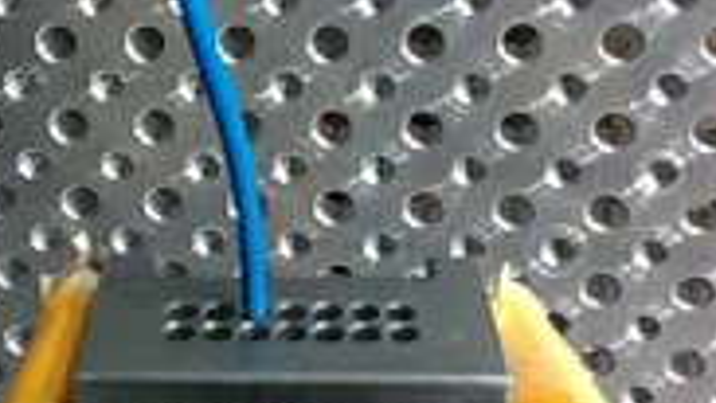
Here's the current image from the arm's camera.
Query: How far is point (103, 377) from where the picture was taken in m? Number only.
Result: 0.109
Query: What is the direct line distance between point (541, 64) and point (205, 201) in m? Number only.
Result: 0.082
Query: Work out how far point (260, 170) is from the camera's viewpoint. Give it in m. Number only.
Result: 0.265
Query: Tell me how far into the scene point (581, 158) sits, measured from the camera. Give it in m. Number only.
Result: 0.259
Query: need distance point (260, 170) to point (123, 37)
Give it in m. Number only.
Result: 0.043
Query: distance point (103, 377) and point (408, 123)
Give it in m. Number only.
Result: 0.159
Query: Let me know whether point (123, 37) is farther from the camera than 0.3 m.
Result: Nope.
